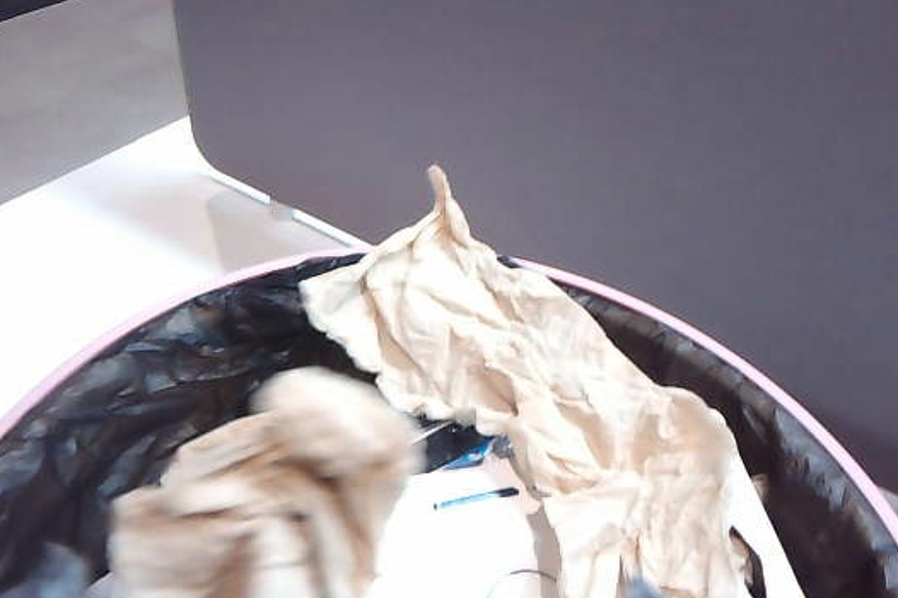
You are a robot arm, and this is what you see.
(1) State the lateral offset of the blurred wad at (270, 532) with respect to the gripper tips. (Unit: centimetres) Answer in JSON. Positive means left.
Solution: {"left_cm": 2.3}
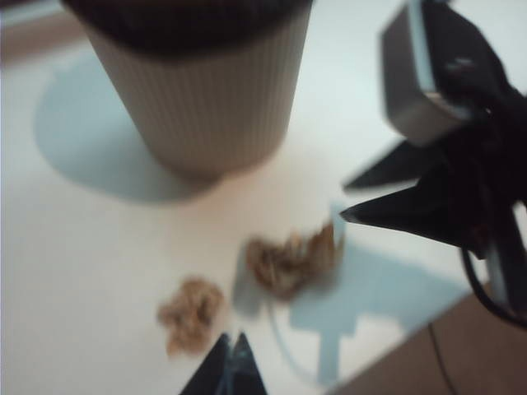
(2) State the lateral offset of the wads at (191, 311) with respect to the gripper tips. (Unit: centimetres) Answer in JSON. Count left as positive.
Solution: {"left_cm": 6.3}
